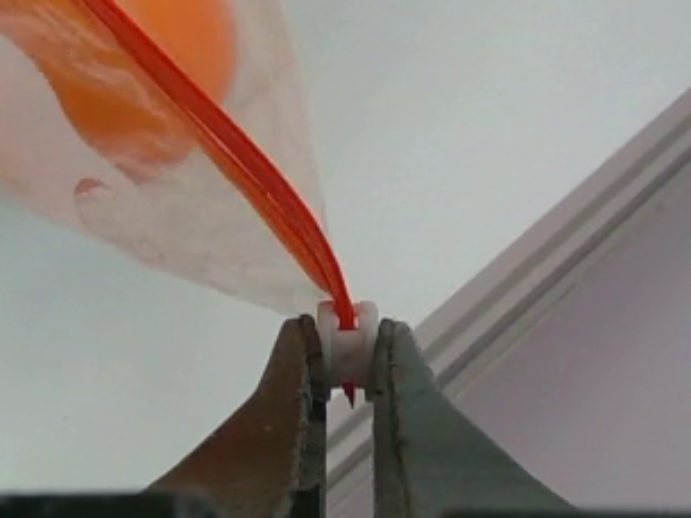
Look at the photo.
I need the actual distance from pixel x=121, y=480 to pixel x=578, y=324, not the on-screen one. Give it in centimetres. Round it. Approx. 27 centimetres.
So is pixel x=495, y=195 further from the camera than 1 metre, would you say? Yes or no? No.
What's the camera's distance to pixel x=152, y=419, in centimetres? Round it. Approx. 40 centimetres.
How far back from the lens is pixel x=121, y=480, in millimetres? Approx. 395 millimetres.
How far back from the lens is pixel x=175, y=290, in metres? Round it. Approx. 0.39 metres.
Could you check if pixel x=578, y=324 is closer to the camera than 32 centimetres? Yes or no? No.
